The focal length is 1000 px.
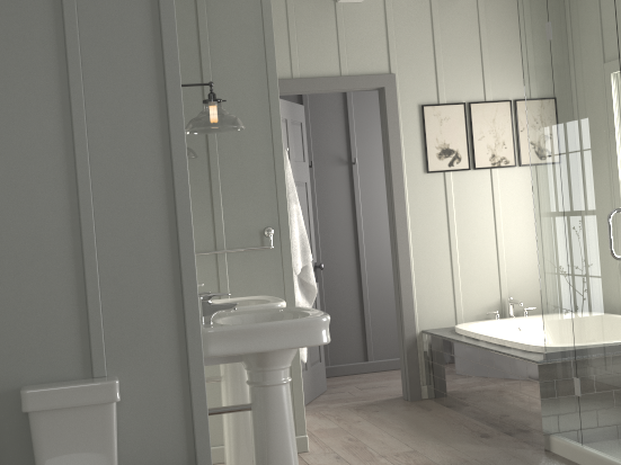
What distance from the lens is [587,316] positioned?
15.3 ft

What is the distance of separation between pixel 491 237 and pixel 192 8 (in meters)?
2.71

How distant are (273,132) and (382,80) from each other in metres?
1.46

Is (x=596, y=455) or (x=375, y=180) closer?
(x=596, y=455)

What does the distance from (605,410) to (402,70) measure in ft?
9.65

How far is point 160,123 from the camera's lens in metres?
3.55

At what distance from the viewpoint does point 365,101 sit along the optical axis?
801 cm

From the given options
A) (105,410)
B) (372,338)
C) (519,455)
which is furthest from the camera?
(372,338)

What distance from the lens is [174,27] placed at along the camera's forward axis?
140 inches

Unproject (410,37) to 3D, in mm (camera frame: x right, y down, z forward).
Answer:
(676, -1314, 6718)

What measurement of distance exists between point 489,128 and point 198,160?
2.37m

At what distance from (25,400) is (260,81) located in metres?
2.63

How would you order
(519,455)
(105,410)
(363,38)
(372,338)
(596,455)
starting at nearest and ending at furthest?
(105,410) < (596,455) < (519,455) < (363,38) < (372,338)

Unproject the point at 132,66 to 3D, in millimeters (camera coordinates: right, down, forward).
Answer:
(-633, -590, 3522)

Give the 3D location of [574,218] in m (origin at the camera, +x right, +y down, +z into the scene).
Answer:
(1.24, -0.06, 4.71)

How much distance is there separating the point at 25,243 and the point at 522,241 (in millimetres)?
4247

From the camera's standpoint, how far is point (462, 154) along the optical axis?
6.78 meters

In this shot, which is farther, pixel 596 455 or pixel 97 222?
pixel 596 455

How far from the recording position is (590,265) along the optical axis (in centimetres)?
460

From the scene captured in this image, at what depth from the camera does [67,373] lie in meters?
3.47

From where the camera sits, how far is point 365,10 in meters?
6.64

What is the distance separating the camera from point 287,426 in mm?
4014
